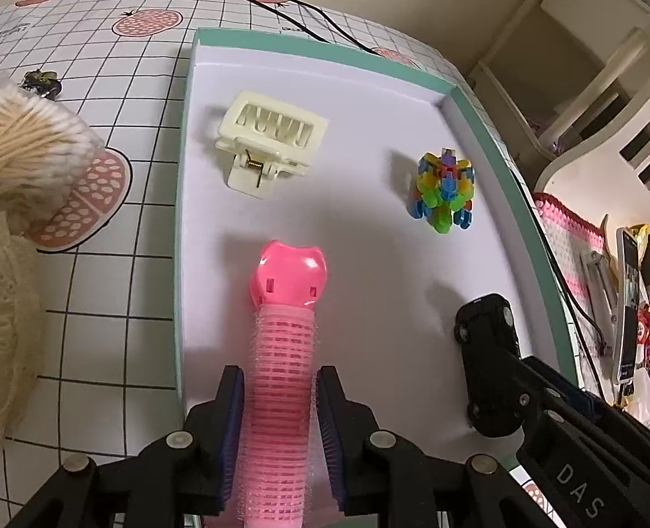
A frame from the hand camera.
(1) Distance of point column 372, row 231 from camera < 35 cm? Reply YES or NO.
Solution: YES
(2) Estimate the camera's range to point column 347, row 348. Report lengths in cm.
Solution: 15.2 cm
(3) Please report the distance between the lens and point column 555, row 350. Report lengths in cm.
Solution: 19.0 cm
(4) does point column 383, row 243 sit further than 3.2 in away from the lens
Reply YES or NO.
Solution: YES
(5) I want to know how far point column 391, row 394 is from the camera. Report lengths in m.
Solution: 0.150 m
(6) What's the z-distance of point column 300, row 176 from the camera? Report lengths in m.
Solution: 0.186 m
